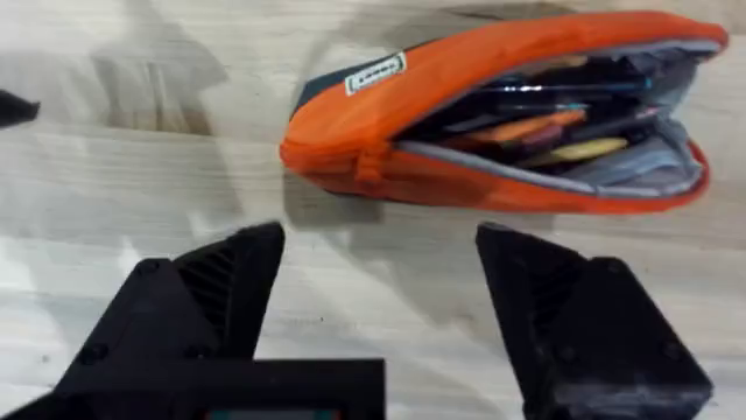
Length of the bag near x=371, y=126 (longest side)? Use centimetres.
Roughly 21.0 cm

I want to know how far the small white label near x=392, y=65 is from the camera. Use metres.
Roughly 0.235 m

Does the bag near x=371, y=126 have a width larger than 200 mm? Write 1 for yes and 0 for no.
0

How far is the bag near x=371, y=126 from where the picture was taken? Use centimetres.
Roughly 19.5 cm

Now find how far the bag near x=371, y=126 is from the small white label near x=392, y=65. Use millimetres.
Roughly 58 mm

